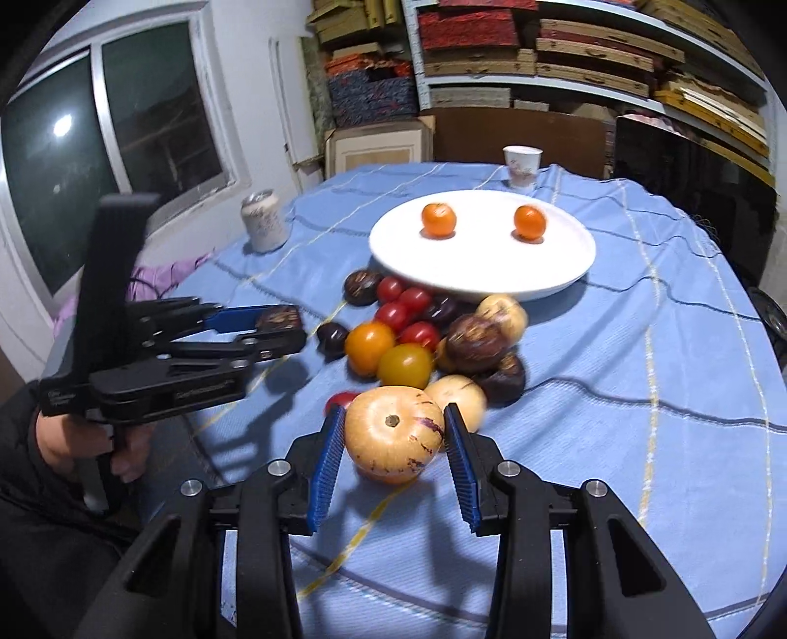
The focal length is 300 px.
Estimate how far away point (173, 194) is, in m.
1.017
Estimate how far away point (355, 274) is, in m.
0.303
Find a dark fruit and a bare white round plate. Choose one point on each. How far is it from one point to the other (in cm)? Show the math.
Dark fruit: pixel (476, 342), depth ≈ 18.4 cm
Bare white round plate: pixel (476, 262), depth ≈ 31.5 cm
Offset in the image plane ≈ 9.2 cm
Depth offset = 31.5 - 18.4 = 13.1 cm
Distance = √(offset in the image plane² + depth offset²) = √(9.2² + 13.1²) = 16.0 cm
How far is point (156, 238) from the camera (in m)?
0.965
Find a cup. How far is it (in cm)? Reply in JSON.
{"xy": [523, 160], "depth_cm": 46.0}
